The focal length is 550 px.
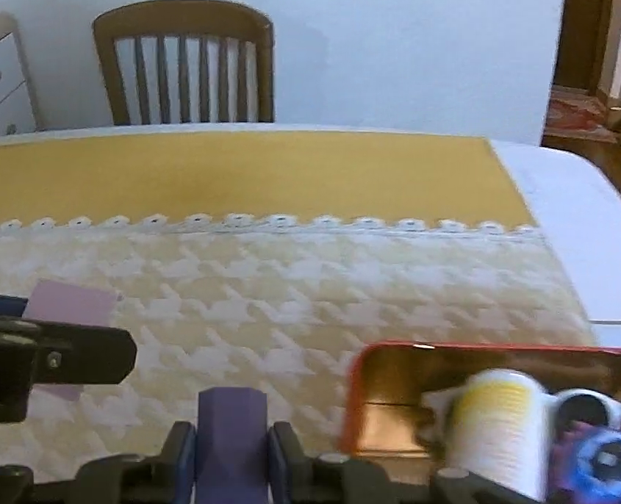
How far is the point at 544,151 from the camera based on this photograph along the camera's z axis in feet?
1.861

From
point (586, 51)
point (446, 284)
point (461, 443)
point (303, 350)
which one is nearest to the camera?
point (461, 443)

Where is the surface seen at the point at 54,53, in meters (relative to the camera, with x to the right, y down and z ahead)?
(-0.592, -0.492, 1.144)

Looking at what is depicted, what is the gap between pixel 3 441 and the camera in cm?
27.0

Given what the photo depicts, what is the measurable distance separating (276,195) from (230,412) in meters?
0.351

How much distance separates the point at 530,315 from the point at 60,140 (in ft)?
1.705

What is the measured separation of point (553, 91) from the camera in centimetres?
269.6

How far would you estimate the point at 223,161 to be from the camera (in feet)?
1.711

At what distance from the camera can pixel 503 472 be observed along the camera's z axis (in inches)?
7.73

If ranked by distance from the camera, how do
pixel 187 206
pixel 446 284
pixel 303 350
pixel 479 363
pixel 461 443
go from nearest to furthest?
1. pixel 461 443
2. pixel 479 363
3. pixel 303 350
4. pixel 446 284
5. pixel 187 206

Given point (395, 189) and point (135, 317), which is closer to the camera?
point (135, 317)

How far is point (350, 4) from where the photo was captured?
1.118 meters

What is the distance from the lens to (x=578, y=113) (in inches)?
100.24

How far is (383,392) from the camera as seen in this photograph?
10.88 inches

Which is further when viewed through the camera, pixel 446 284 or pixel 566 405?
pixel 446 284

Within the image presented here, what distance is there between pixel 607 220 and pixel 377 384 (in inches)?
13.19

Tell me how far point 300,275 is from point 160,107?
3.149ft

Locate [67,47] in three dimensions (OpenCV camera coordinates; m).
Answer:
(-0.552, -0.498, 1.138)

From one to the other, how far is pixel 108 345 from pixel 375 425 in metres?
0.174

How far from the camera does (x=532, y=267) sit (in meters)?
0.406

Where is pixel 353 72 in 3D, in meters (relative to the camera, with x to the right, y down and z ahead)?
(0.107, -0.415, 1.217)

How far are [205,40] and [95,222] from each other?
771 mm

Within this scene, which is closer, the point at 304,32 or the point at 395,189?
the point at 395,189
